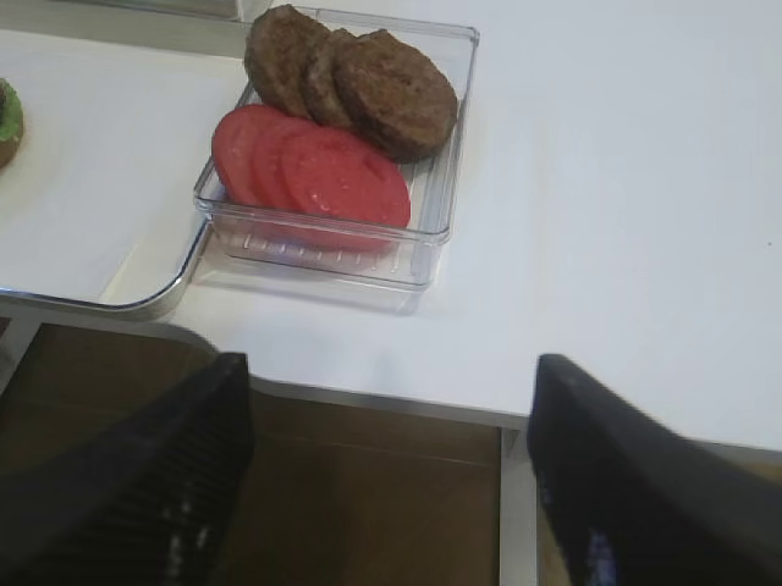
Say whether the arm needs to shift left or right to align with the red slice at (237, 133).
I'm going with left.
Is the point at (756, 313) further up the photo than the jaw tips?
Yes.
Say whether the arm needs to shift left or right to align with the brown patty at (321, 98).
I'm going with left.
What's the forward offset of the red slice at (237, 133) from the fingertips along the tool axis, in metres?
0.23 metres ahead.
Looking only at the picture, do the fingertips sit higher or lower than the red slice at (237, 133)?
In the picture, the fingertips appear lower than the red slice at (237, 133).
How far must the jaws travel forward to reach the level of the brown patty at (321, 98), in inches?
11 inches.
